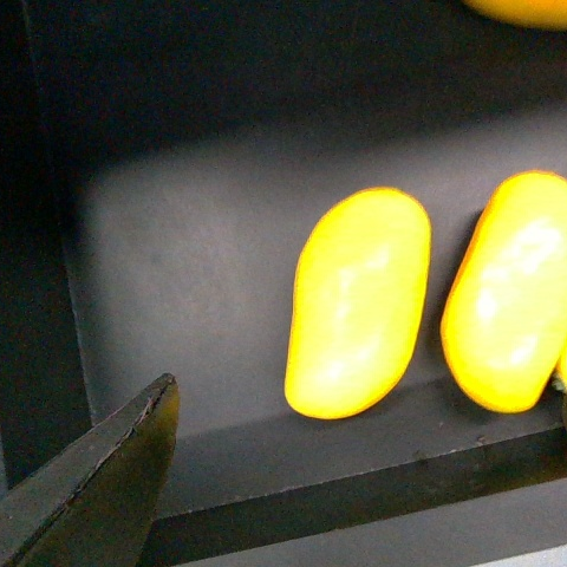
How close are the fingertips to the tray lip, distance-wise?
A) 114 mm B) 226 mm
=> A
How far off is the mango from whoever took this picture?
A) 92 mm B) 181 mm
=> B
